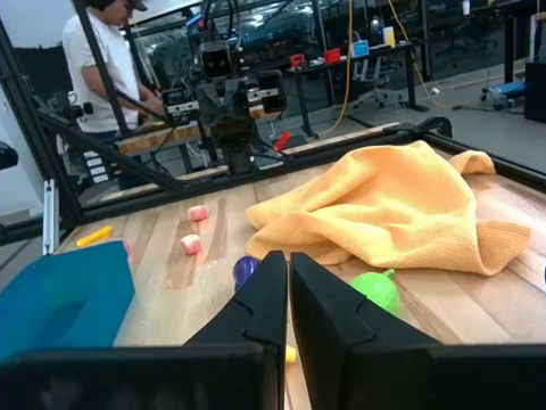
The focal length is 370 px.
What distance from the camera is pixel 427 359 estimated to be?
3.8 cm

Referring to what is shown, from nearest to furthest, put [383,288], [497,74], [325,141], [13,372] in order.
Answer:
[13,372] < [383,288] < [325,141] < [497,74]

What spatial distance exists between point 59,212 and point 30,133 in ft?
0.52

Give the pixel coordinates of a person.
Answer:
(108,57)

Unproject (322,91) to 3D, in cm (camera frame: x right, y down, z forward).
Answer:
(60.4, -139.3, 458.3)

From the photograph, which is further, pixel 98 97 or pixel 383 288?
pixel 98 97

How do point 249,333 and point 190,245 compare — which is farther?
point 190,245

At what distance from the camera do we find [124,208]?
750mm

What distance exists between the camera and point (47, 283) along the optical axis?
1.451 feet

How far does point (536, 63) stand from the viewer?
3.00 meters

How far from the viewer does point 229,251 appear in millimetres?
511

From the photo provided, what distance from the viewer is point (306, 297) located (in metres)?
0.08

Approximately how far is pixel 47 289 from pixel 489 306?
1.566 ft

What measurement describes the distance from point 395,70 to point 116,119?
12.761 feet

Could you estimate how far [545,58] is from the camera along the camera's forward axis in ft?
9.89

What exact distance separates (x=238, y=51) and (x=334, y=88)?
4218 millimetres

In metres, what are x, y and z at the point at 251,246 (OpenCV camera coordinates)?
(-0.028, 0.053, 0.478)

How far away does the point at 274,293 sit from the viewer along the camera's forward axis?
0.08 m
